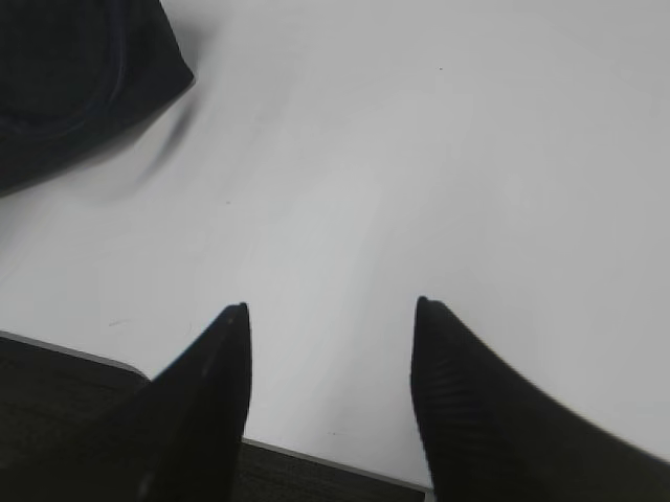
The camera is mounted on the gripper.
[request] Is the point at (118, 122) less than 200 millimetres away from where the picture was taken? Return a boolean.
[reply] false
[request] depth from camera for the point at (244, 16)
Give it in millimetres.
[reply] approx. 557 millimetres
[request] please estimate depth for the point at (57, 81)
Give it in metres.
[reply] approx. 0.380 metres
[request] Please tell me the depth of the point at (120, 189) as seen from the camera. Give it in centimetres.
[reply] approx. 42.0 centimetres
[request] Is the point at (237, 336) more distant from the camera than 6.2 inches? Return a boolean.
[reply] false
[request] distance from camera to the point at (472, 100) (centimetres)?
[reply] approx. 48.8 centimetres
